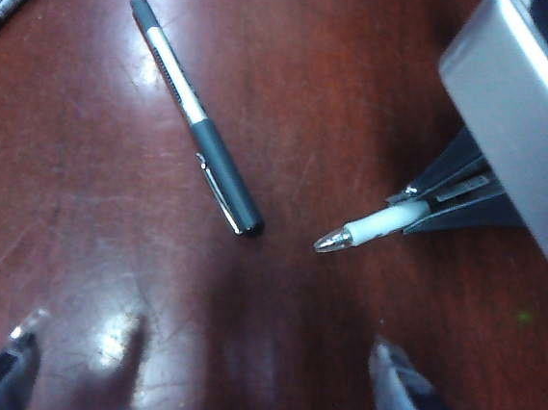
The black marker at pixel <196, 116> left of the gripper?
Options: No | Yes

Yes

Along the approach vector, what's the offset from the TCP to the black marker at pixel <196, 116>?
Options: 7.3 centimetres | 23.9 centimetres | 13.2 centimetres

13.2 centimetres

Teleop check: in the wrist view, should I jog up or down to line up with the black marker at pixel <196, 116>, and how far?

Up by 0.5 centimetres

